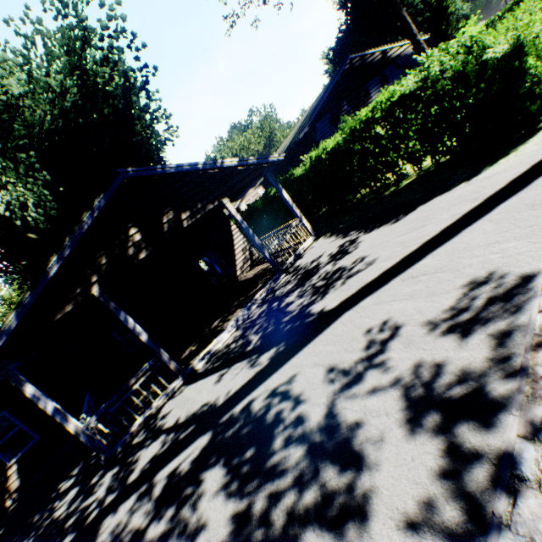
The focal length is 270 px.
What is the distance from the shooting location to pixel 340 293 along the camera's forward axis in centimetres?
628

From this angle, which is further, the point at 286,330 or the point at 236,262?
the point at 236,262

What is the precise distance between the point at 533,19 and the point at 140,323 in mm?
16313

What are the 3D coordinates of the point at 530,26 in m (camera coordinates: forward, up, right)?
(5.93, 5.35, 5.68)

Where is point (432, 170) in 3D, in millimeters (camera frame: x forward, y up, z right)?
(9148, 3388, 5446)

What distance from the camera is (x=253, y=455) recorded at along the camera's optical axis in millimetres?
3969

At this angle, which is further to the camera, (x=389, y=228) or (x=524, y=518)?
(x=389, y=228)

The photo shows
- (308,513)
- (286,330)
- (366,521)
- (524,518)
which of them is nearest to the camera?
(524,518)

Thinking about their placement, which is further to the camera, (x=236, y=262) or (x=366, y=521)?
(x=236, y=262)

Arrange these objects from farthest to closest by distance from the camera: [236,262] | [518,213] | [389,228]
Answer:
1. [236,262]
2. [389,228]
3. [518,213]

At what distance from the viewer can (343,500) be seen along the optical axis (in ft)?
8.84

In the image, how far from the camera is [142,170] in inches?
314

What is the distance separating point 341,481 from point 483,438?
1428mm

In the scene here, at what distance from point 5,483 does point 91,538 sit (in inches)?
304

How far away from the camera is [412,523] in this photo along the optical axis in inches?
87.4

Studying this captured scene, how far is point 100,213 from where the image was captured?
7715mm

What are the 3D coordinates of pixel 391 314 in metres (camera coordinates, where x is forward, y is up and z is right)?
(4.51, -0.73, 2.01)

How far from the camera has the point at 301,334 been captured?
5.89m

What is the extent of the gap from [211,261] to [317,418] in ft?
58.4

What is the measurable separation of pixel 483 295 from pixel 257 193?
50.7m

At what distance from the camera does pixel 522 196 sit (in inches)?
189

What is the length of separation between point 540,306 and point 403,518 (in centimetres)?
260

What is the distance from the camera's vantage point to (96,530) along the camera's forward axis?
16.3ft
